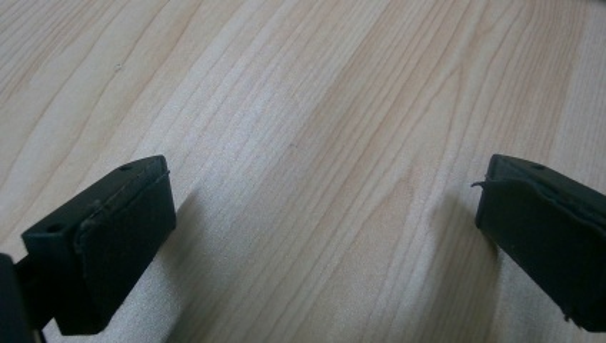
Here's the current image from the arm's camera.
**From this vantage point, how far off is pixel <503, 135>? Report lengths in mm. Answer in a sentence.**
The distance between the lens and pixel <503, 135> is 110 mm.

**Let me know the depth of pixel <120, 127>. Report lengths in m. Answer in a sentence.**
The camera sees pixel <120, 127> at a depth of 0.109 m.

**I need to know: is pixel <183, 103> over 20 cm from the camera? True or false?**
false

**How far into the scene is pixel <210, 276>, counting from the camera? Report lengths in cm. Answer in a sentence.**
The z-distance from the camera to pixel <210, 276> is 9.1 cm.

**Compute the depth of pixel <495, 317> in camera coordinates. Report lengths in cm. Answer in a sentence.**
In this image, the depth of pixel <495, 317> is roughly 8.8 cm.

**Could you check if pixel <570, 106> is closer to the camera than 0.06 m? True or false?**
false

